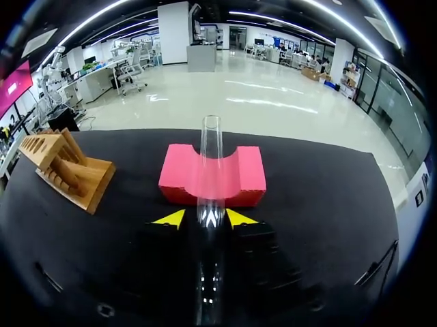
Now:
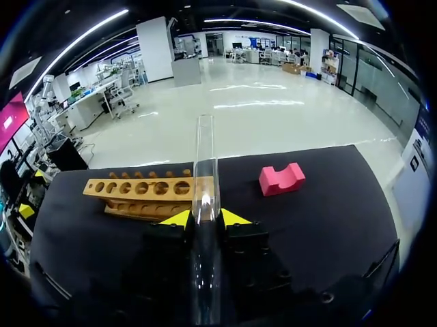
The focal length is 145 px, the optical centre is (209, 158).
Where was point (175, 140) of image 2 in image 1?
[172, 123]
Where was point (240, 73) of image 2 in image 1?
[258, 69]
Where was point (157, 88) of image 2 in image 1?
[170, 71]
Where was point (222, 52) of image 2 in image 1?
[243, 46]
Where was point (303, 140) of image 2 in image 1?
hidden
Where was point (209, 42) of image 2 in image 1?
[233, 35]
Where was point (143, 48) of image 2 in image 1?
[162, 30]
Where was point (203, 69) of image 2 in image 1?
[222, 60]
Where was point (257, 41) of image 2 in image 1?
[281, 41]
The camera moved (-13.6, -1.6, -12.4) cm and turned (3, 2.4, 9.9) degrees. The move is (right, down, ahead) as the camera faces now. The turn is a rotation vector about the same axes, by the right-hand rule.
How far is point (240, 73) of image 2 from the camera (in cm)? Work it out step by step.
In image 1: (258, 69)
Lens distortion: too large to triangulate
Depth ≈ 397.9 cm
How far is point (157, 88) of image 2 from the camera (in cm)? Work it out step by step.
In image 1: (170, 71)
Lens distortion: too large to triangulate
Depth ≈ 363.1 cm
